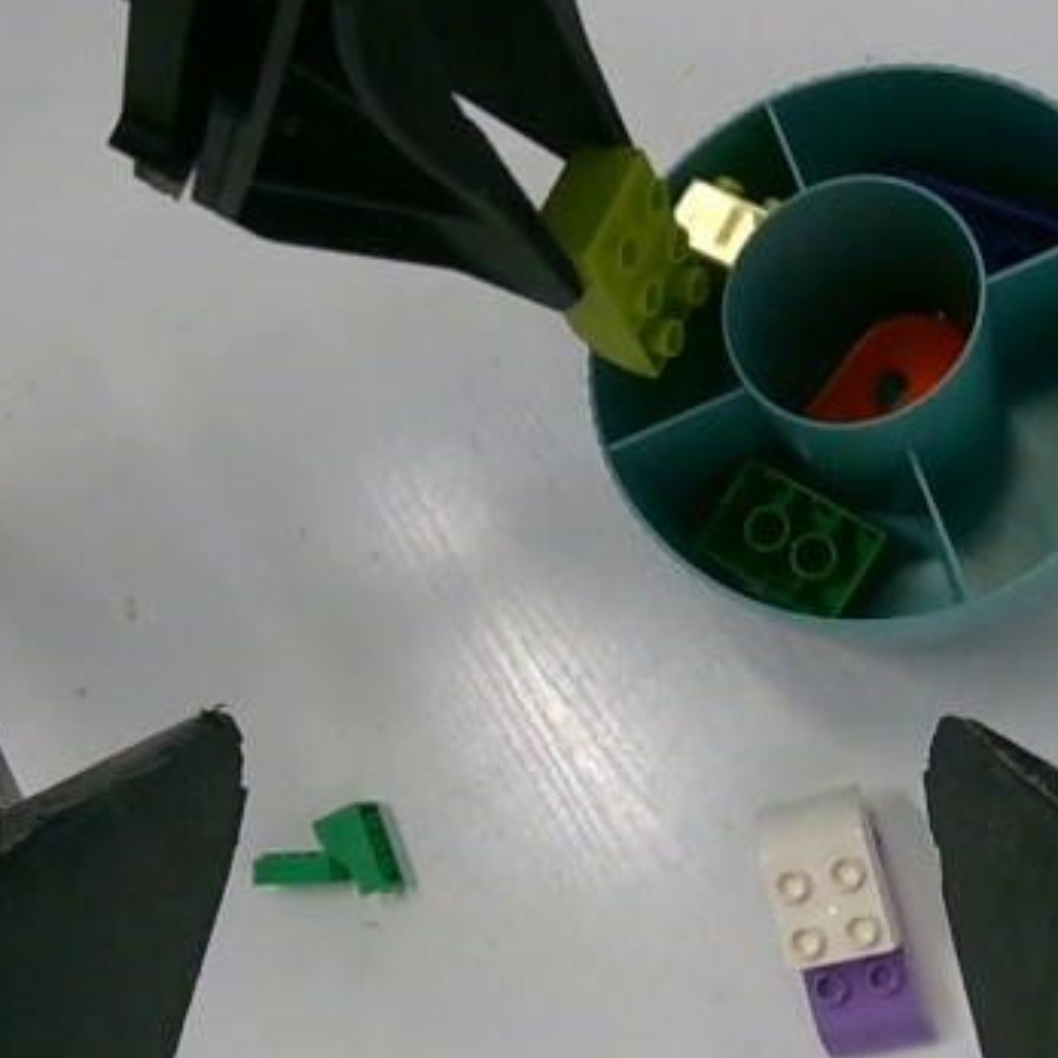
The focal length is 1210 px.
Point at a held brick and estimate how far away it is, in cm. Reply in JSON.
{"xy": [629, 248], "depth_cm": 27.8}
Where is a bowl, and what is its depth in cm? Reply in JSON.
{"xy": [1056, 464], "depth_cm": 35.8}
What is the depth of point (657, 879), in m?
0.396
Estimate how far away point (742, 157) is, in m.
0.331
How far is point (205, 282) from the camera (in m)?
0.495
